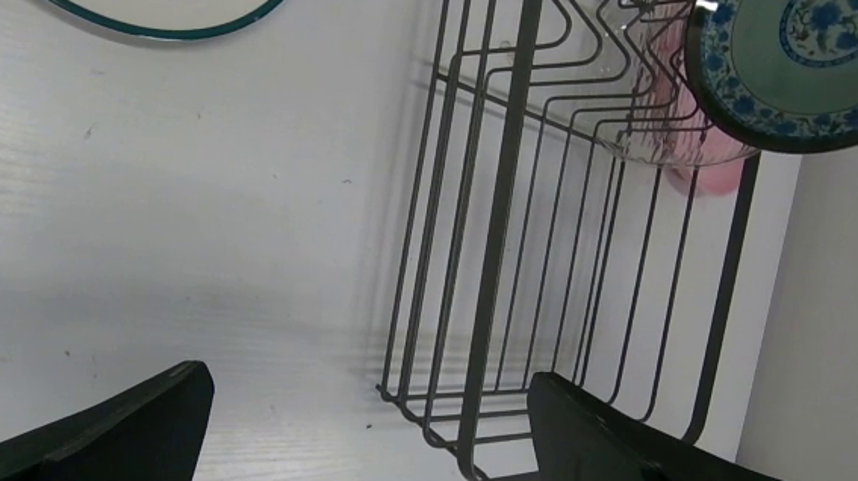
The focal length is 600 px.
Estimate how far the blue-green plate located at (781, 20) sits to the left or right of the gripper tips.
Right 9.0 inches
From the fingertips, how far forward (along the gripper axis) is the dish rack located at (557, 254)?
Roughly 9.9 inches
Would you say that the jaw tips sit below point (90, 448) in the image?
No
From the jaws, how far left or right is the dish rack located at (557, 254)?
Right 5.3 inches
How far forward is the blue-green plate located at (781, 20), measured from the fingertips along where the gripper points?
Roughly 10.4 inches
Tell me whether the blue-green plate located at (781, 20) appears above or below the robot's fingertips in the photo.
Above
